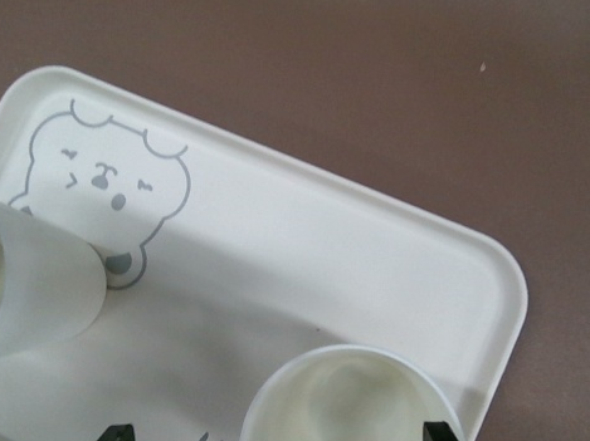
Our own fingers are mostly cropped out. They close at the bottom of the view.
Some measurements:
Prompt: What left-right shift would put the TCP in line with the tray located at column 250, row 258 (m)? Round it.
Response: left: 0.02 m

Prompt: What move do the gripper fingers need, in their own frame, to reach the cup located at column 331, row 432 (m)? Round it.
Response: right: 0.02 m, down: 0.04 m, forward: 0.08 m

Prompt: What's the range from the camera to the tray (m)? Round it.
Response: 0.26 m

